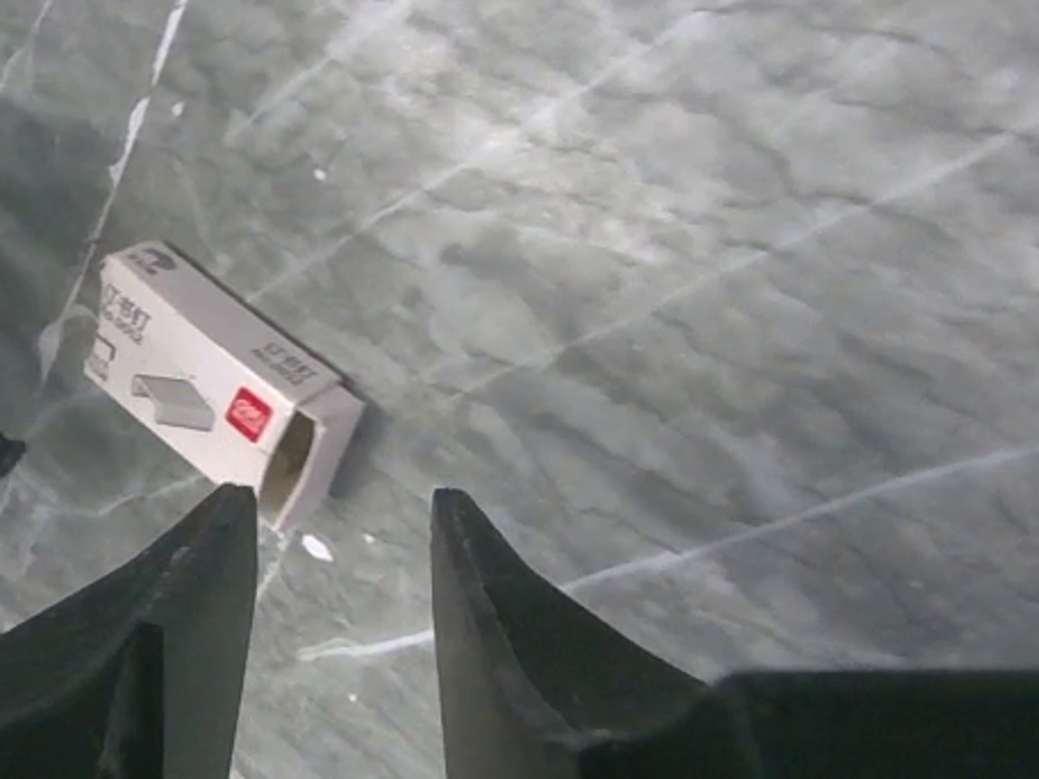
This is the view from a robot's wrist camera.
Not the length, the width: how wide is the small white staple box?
1.3 inches or so.
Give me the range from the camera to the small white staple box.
That's 7.4 inches.
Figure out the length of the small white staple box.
I'd put the small white staple box at 2.4 inches.
